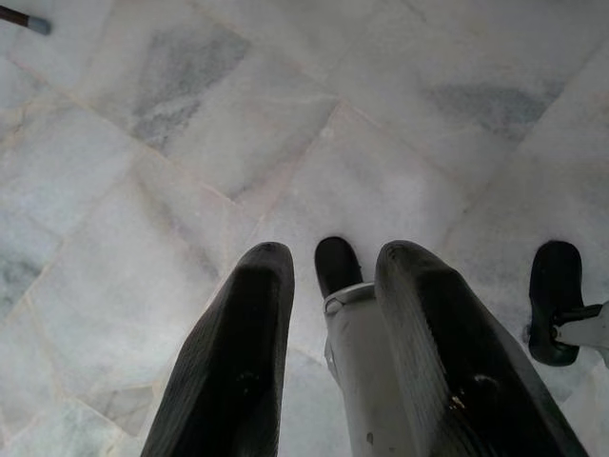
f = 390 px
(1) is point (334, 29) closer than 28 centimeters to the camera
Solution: No
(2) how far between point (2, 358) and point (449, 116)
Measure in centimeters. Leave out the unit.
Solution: 93.0
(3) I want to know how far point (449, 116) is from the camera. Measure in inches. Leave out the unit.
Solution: 25.6
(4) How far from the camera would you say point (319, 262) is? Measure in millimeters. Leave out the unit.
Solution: 650
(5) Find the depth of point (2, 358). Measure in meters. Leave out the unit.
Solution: 0.729
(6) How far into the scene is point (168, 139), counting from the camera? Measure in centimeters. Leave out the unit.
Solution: 69.2
